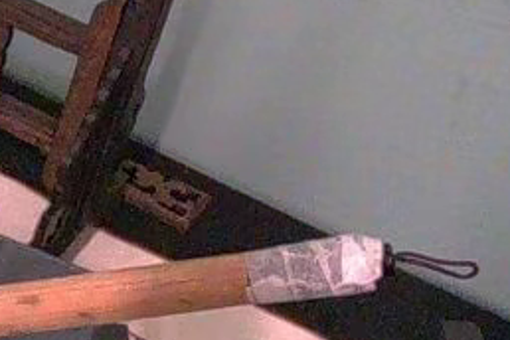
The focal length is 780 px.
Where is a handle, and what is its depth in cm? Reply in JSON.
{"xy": [331, 267], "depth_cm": 18.8}
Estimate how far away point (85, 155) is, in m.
0.313
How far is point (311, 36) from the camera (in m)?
0.418
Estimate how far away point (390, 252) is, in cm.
19.1
